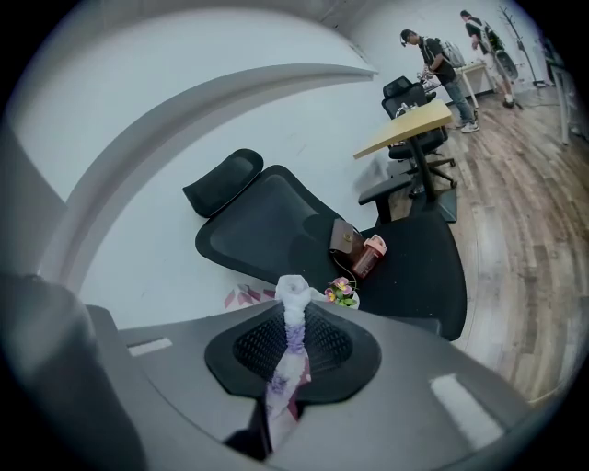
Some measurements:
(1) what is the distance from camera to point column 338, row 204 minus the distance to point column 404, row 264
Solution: approx. 463 millimeters
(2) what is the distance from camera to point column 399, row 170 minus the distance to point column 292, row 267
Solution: approx. 749 millimeters
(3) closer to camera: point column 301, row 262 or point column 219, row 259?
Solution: point column 219, row 259
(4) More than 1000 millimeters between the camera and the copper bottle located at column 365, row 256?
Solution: no
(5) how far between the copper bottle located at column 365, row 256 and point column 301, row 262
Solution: approx. 267 millimeters
